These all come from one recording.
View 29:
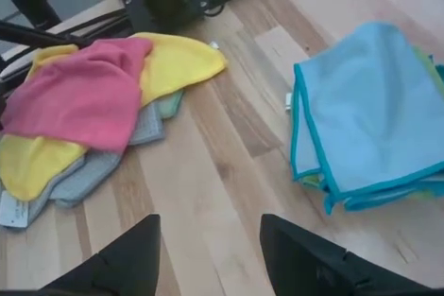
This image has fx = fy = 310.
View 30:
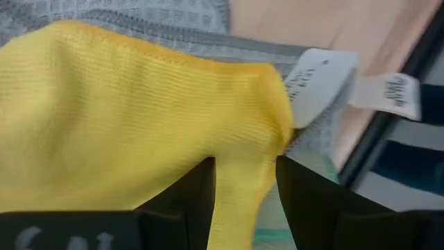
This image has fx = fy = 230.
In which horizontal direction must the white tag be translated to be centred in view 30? left
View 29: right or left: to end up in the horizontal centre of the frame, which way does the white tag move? right
